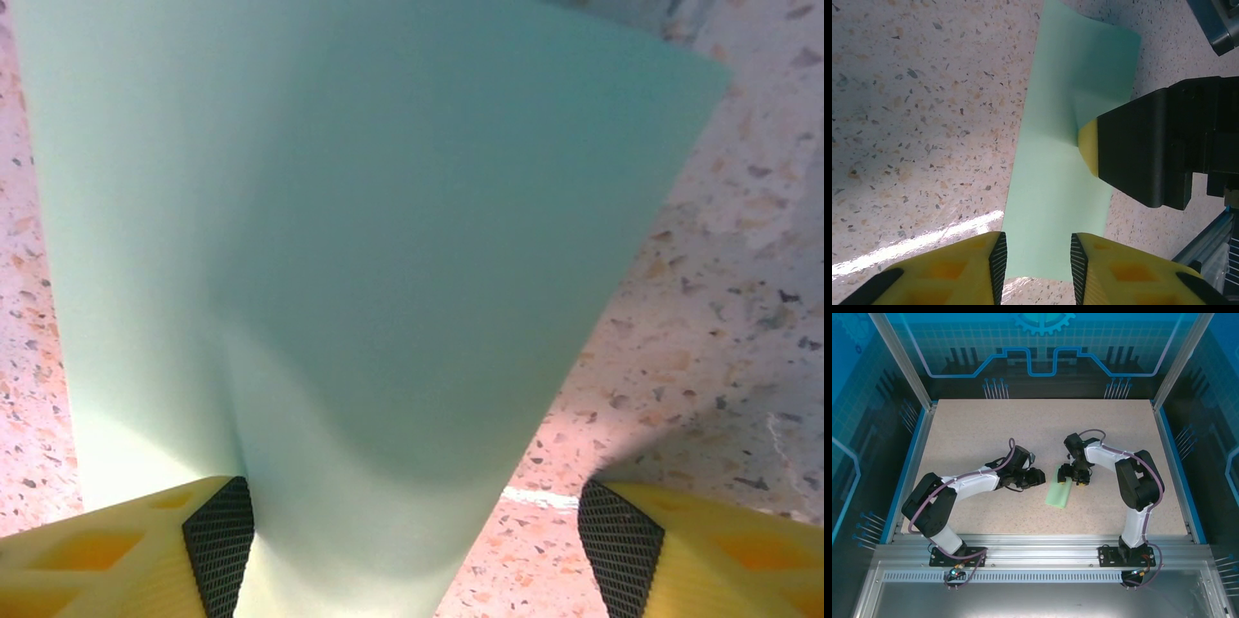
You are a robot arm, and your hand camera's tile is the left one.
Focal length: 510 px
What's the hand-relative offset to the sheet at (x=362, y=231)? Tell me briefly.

Looks like 0.9 cm left, 5.0 cm up and 0.3 cm forward.

